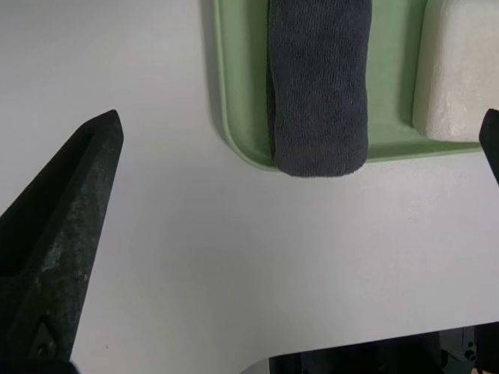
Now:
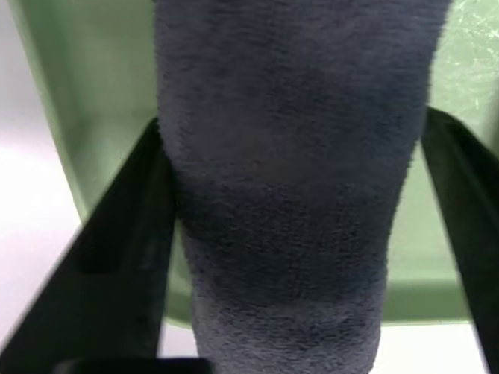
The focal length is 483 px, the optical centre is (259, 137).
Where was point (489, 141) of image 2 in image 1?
[403, 54]
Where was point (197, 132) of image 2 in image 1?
[295, 15]
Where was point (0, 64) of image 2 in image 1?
[187, 18]
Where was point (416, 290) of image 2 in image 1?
[382, 148]
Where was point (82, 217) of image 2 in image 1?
[211, 104]
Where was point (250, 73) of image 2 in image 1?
out of view
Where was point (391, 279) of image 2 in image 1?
[368, 144]
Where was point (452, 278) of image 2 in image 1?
[399, 141]
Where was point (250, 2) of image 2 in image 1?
out of view
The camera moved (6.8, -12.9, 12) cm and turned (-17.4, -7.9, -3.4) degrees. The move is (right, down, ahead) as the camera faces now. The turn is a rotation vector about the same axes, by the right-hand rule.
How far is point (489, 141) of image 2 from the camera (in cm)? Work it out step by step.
In image 1: (403, 54)
Lens distortion: small
With the camera's turn undone = (403, 54) rotated by (17.4, 7.9, 3.4) degrees = (511, -108)
Parallax in y = -108 - 141 = -249 px
Pixels from centre = -108 - 137 = -245 px
Depth = (focal length * move down - pixels from centre * move ahead) / parallax = (483 * (-12.9) - (-245) * 12) / (-249) = (-6230.7 - (-2940)) / (-249) = -3290.7 / (-249) = 13.2 cm
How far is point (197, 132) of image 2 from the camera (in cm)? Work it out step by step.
In image 1: (295, 15)
Lens distortion: small
With the camera's turn undone = (295, 15) rotated by (17.4, 7.9, 3.4) degrees = (387, -160)
Parallax in y = -160 - 132 = -292 px
Pixels from centre = -160 - 137 = -297 px
Depth = (focal length * move down - pixels from centre * move ahead) / parallax = (483 * (-12.9) - (-297) * 12) / (-292) = (-6230.7 - (-3564)) / (-292) = -2666.7 / (-292) = 9.1 cm
